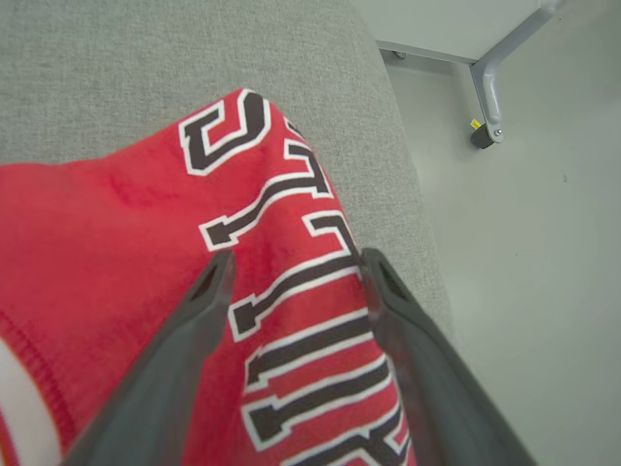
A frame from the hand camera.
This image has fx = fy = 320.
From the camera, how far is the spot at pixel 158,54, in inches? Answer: 5.3
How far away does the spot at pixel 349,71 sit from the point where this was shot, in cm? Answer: 18.8
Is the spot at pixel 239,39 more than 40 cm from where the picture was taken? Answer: no
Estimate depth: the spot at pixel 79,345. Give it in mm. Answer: 89
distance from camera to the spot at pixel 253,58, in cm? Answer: 15.7
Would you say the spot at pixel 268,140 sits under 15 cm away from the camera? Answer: yes
